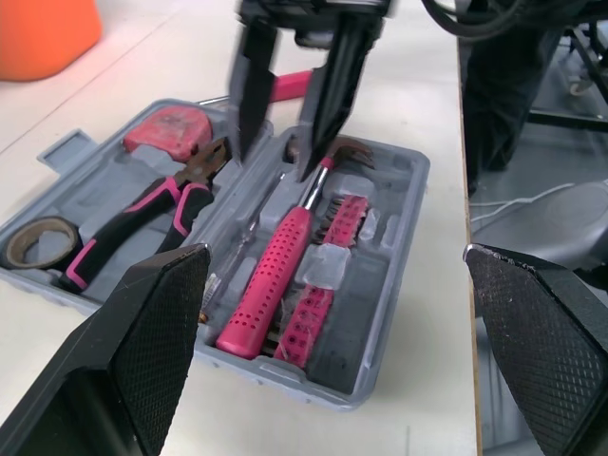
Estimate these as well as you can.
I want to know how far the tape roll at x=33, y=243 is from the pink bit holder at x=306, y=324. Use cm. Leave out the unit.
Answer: 18.0
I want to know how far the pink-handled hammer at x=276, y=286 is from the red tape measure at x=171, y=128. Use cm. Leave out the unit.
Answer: 17.6
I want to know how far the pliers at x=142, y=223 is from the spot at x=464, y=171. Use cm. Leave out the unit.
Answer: 25.8
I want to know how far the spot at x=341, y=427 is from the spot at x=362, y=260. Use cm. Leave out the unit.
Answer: 9.8
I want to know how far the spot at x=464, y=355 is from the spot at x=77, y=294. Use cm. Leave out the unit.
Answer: 22.4
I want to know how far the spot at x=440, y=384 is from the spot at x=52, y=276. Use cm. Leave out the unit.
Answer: 22.5
